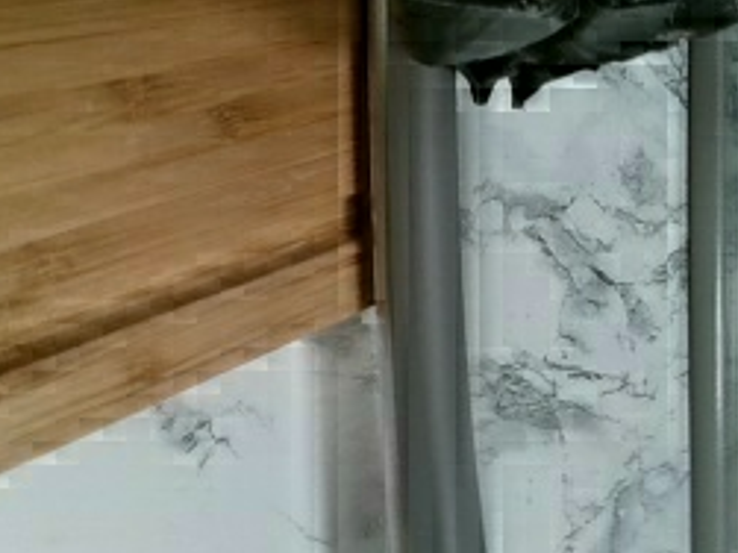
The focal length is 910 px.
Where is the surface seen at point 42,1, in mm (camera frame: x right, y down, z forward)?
(-51, -43, 139)

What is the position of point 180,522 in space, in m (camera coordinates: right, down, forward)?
(-0.038, 0.049, 0.182)

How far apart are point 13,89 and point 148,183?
0.026 metres

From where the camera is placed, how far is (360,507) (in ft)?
0.697

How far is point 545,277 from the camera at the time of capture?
253 mm

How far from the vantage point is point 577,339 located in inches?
10.38

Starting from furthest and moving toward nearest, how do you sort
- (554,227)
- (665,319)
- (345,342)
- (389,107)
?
(665,319), (554,227), (345,342), (389,107)

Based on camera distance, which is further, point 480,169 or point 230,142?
point 480,169

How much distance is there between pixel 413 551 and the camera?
18.2 cm

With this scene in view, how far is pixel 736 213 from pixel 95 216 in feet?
0.747

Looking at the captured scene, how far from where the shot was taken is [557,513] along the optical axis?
26.1 cm

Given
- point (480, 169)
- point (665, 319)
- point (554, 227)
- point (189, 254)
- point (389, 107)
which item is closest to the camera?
point (189, 254)

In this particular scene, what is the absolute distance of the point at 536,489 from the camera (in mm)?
254

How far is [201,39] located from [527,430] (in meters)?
0.145

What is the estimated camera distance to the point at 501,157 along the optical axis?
239 mm

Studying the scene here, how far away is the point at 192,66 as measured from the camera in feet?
0.513

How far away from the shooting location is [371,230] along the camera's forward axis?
0.610 ft

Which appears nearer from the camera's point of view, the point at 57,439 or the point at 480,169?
the point at 57,439

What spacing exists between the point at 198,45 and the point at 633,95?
0.533 feet

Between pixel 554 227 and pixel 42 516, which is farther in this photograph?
pixel 554 227

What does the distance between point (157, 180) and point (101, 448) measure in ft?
0.175

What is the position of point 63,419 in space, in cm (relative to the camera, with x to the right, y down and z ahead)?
(-4.9, 2.3, 14.5)

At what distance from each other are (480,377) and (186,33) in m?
0.123
